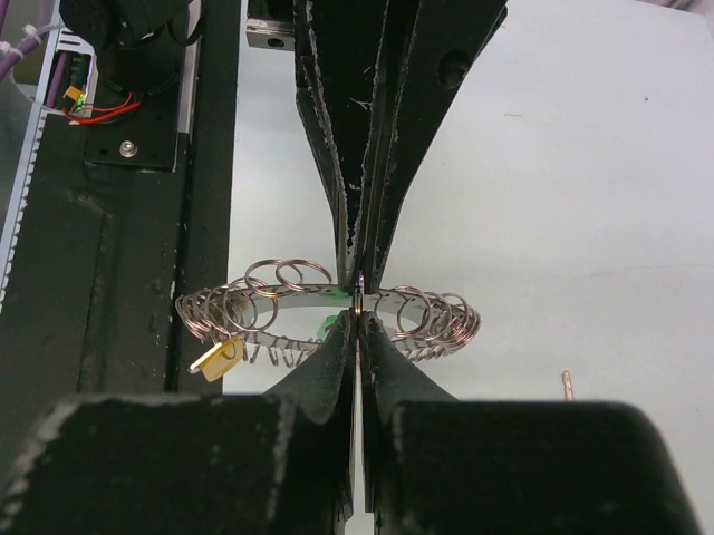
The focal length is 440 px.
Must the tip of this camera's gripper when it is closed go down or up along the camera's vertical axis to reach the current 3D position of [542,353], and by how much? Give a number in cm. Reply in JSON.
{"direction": "down", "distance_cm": 6.4}

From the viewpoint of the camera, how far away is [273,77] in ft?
1.470

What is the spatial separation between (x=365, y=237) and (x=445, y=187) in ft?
1.093

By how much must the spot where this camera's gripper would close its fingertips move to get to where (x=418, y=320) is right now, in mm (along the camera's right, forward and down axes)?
(26, 44, 5)

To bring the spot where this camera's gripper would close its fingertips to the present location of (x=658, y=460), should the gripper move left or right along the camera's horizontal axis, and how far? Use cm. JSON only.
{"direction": "right", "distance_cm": 2.3}

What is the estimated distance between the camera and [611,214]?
496 millimetres

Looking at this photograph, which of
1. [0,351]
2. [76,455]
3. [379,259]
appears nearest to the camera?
[76,455]

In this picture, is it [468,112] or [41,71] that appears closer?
[41,71]

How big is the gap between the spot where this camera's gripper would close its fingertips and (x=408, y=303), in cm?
3.8

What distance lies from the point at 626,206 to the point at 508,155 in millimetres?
157

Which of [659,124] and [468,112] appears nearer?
[468,112]

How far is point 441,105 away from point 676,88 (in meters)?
0.671

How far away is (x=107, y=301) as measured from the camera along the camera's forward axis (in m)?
0.341

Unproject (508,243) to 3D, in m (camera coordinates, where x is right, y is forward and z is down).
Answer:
(0.151, 0.450, -0.028)

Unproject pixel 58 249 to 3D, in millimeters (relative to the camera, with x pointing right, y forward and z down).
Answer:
(-242, 344, -17)

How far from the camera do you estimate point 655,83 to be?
1.944ft

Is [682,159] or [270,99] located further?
[682,159]

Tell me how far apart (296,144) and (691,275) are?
46.6cm

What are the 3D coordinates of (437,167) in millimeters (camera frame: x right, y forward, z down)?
(80, 459, -108)

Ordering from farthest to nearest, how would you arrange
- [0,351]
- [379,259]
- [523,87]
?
[523,87]
[0,351]
[379,259]

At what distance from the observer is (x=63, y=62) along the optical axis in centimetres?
39.6

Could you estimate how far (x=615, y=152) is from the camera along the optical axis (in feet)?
1.741

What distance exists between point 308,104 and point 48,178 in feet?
1.028

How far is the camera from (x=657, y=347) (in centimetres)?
45.3

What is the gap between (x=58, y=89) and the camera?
386 millimetres

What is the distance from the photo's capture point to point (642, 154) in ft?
1.774

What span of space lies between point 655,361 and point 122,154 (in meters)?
0.553
